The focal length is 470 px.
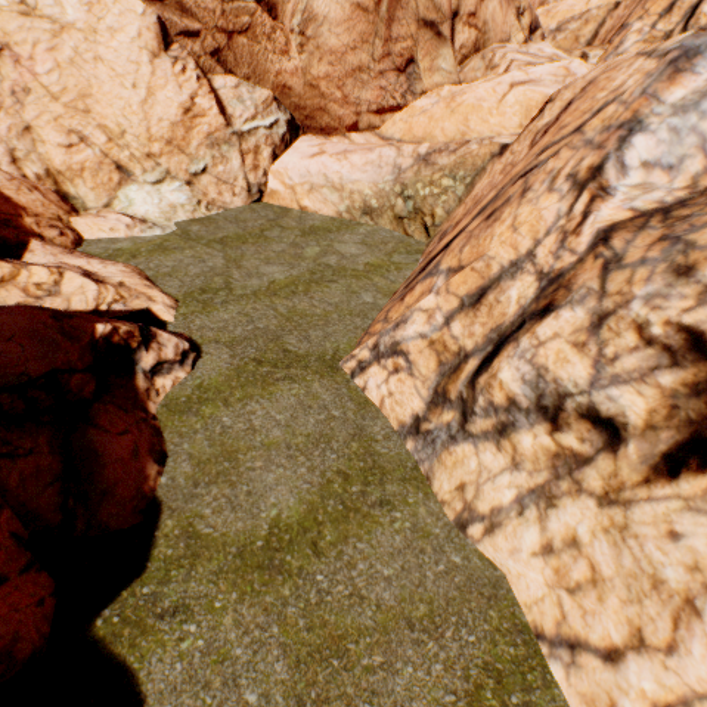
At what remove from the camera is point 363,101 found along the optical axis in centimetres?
1785

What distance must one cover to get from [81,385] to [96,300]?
338cm

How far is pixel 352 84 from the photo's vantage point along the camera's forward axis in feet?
56.5

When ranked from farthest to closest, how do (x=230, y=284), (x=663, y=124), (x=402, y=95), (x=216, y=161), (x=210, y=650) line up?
(x=402, y=95)
(x=216, y=161)
(x=230, y=284)
(x=663, y=124)
(x=210, y=650)

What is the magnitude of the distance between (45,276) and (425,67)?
16.3m

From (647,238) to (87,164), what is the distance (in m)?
14.6

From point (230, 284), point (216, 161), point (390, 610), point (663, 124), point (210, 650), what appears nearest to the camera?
point (210, 650)

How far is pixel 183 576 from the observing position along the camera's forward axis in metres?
5.84

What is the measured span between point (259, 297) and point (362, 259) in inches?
149

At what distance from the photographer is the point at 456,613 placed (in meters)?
6.04

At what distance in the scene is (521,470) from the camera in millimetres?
6434

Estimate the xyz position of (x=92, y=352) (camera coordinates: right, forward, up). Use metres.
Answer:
(-4.12, 7.37, 0.05)

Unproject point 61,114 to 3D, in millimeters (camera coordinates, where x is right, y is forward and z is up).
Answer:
(-8693, 13415, 7134)

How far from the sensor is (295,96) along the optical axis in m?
17.1

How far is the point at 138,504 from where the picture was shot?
6429mm

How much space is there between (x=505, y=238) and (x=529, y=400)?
282 centimetres

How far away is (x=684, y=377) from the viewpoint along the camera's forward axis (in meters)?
4.85

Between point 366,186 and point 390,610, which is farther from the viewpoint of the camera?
point 366,186

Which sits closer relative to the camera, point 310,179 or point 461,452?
point 461,452

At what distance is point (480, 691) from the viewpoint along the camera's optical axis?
5393mm

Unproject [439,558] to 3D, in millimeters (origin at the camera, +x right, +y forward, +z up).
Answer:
(1144, 6587, -2738)

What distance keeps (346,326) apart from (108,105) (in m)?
10.7
